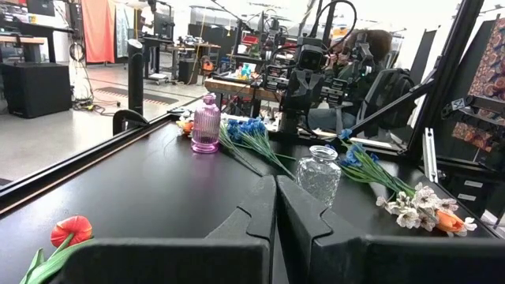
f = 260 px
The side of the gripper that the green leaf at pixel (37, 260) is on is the left.
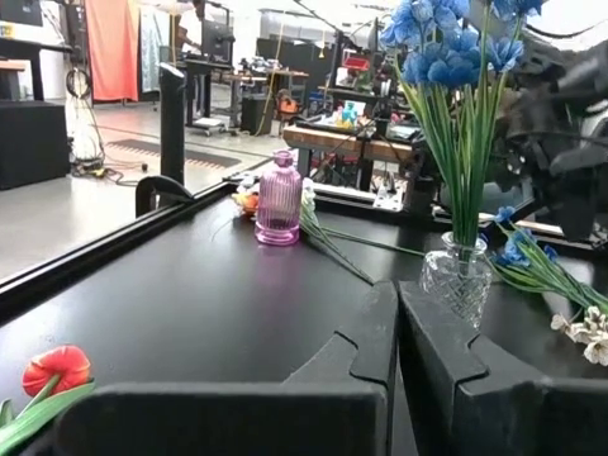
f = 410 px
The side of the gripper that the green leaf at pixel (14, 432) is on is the left.
